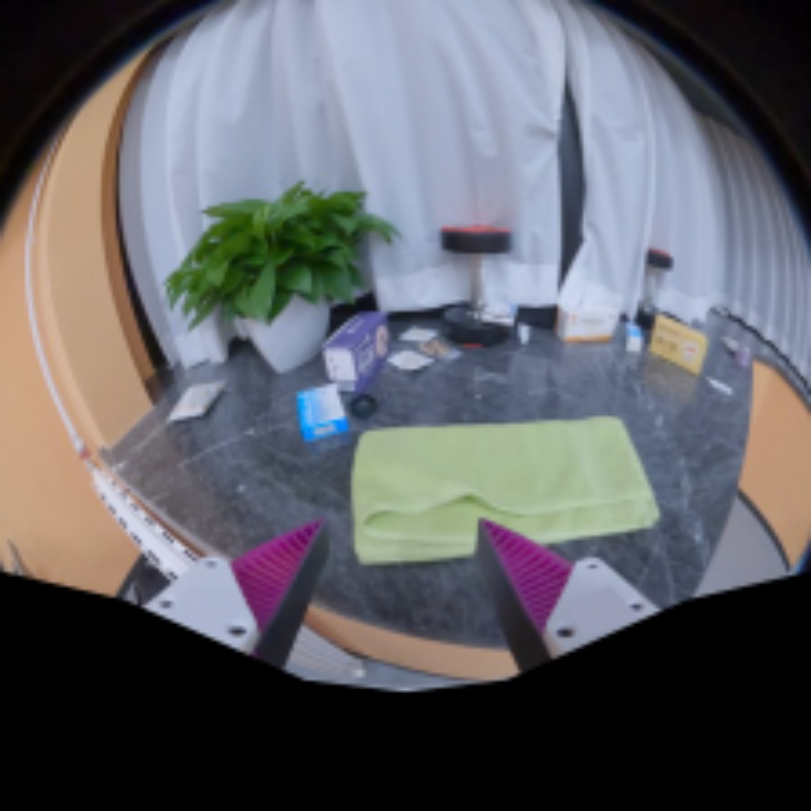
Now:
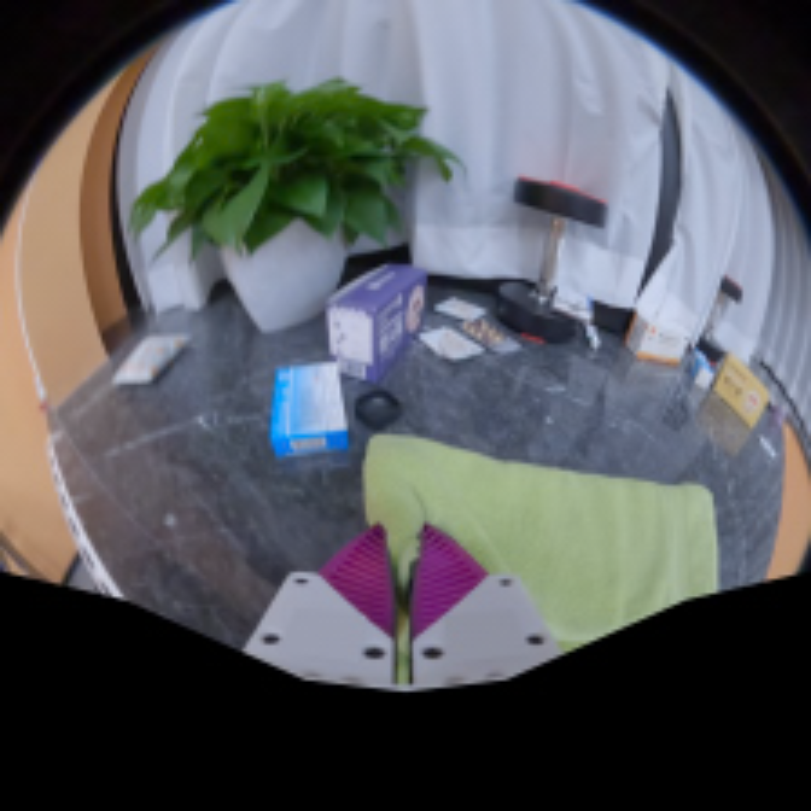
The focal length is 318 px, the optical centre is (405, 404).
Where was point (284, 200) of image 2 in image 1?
[284, 285]
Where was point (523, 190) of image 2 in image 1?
[445, 239]
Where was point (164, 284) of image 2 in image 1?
[191, 345]
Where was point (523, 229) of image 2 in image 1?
[456, 264]
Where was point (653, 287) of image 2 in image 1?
[571, 282]
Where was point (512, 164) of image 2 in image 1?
[437, 216]
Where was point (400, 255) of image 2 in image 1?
[367, 303]
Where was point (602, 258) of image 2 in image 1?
[522, 271]
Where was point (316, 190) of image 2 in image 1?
[303, 274]
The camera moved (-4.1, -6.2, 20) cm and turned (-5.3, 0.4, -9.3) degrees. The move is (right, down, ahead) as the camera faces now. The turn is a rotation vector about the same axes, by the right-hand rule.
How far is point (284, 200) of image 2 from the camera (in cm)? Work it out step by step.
Match in image 1: (284, 285)
Lens distortion: too large to triangulate
Depth ≈ 27.9 cm
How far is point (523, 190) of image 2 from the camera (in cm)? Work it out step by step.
Match in image 1: (445, 239)
Lens distortion: too large to triangulate
Depth ≈ 37.9 cm
